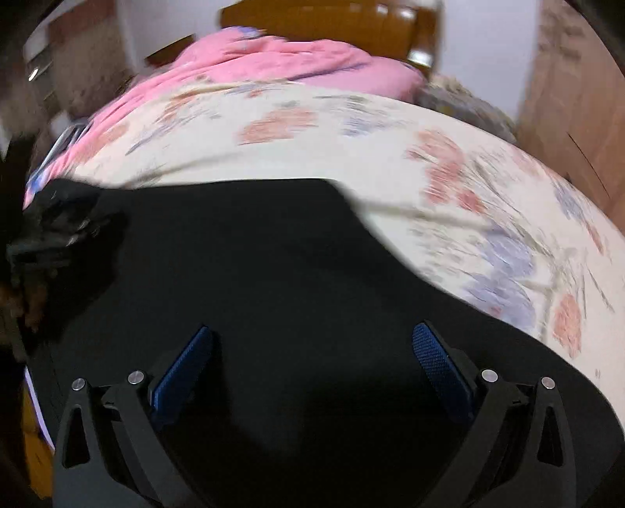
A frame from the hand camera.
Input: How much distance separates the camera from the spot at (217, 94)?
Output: Approximately 35.4 cm.
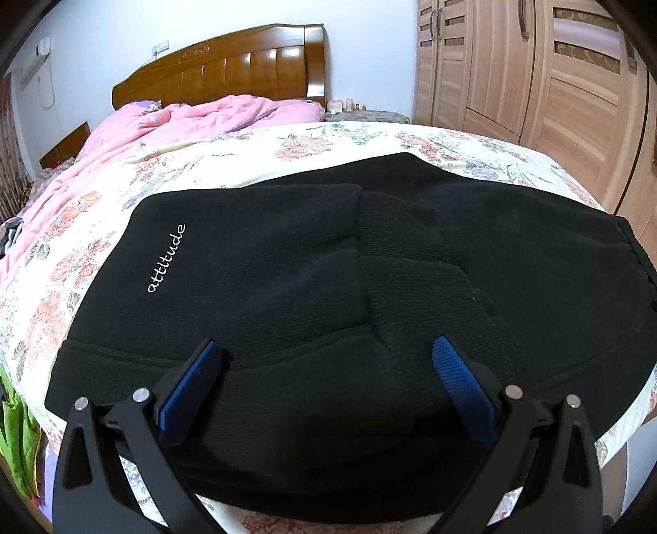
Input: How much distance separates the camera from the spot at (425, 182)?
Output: Approximately 22.9 cm.
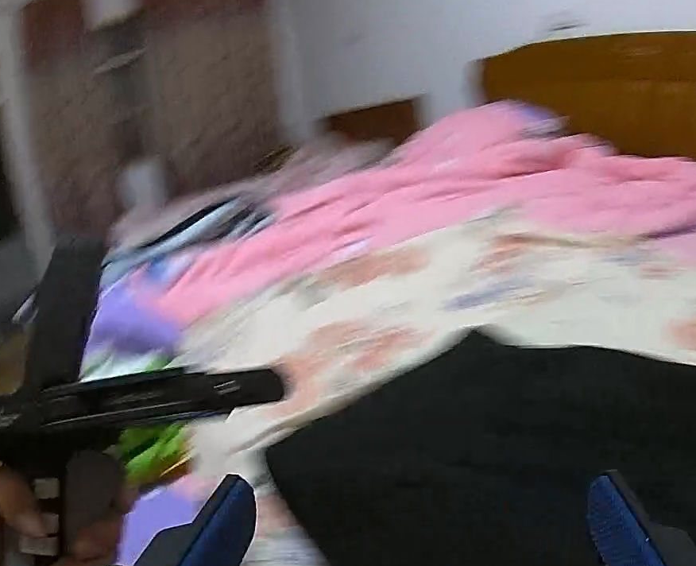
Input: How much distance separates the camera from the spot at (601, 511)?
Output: Approximately 9.7 cm.
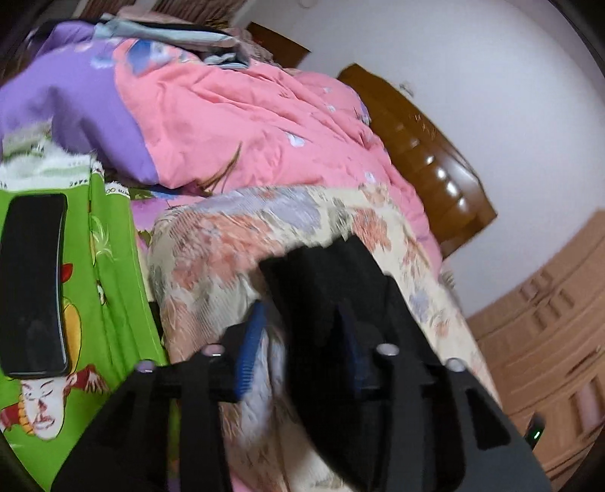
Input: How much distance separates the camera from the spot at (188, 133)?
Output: Approximately 27.6 cm.
